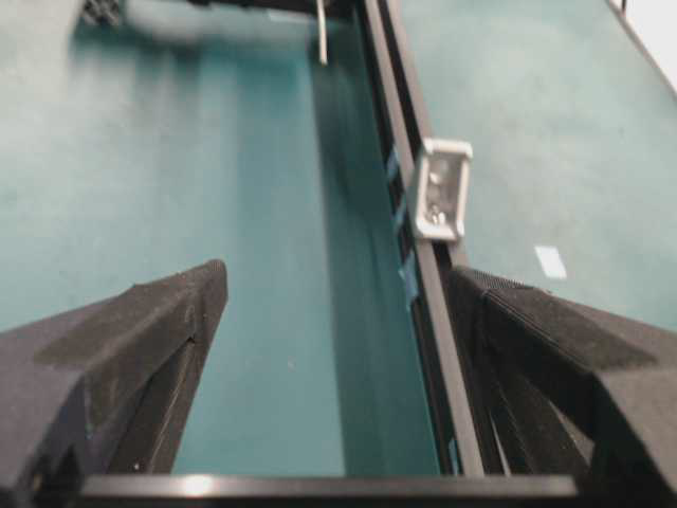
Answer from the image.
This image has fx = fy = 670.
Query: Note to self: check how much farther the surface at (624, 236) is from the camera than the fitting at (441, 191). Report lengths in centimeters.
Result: 6.2 cm
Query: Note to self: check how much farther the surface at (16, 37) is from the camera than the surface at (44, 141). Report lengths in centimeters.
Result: 5.0 cm
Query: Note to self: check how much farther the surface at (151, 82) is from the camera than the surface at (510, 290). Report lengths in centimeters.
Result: 22.3 cm
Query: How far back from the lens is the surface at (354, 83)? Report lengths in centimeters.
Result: 38.3 cm
